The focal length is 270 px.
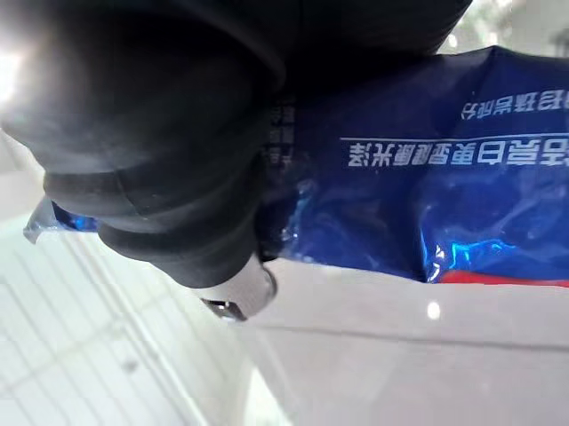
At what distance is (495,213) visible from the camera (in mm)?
74

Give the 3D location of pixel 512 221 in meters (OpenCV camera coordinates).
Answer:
(0.063, 0.000, 0.072)

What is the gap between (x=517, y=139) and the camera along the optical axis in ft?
0.25

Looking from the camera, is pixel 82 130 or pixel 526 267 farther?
pixel 526 267

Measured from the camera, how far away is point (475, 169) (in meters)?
0.08

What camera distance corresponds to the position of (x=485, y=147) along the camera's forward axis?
7.8 centimetres

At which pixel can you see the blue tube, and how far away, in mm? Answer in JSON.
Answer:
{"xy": [428, 192], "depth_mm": 83}

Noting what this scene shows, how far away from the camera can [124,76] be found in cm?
4.3

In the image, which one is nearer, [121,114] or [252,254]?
[121,114]

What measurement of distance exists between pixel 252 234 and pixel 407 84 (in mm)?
70

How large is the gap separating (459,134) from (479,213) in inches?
0.99

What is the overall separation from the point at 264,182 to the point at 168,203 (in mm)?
31

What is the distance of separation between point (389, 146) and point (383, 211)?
0.02 metres

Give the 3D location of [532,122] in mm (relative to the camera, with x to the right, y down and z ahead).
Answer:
(72, -29, 75)

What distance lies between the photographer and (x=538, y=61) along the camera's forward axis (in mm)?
85

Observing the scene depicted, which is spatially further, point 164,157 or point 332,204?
point 332,204

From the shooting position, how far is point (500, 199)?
7.5 centimetres

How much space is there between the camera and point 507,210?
7.3 cm
